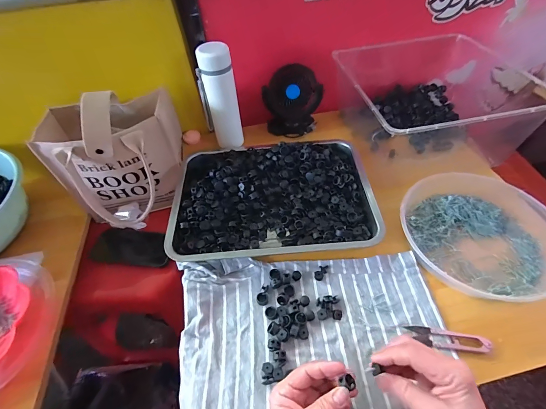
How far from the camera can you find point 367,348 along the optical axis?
15.17 inches

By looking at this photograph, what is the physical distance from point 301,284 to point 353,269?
0.278 feet

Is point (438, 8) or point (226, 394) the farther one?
point (438, 8)

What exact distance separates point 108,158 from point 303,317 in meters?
0.417

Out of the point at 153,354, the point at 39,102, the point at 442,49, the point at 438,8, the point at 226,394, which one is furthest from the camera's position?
the point at 39,102

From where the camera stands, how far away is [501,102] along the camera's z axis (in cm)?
81.9

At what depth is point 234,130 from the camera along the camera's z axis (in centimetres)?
61.9

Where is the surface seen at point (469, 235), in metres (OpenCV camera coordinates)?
(0.318, 0.050, 0.477)

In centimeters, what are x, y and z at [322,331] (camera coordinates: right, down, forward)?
(6.8, 17.4, 40.2)

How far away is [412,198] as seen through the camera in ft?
1.744

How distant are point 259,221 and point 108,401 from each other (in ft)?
1.745

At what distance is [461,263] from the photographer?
1.469 feet

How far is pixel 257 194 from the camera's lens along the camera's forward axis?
1.739 feet

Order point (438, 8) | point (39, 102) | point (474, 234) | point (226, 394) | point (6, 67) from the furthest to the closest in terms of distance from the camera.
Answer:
point (39, 102) > point (6, 67) > point (438, 8) > point (474, 234) > point (226, 394)

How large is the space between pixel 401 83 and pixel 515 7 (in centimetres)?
24.8

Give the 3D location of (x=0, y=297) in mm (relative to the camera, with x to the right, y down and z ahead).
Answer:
(-451, 154, 485)

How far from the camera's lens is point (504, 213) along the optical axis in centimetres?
49.1

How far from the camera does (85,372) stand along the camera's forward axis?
69.1 centimetres

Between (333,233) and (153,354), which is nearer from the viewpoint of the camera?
(333,233)

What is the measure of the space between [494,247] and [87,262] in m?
0.743

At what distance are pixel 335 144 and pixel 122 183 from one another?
0.429 metres

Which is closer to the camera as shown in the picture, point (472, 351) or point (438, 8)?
point (472, 351)

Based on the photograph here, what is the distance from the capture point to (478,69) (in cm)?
72.2
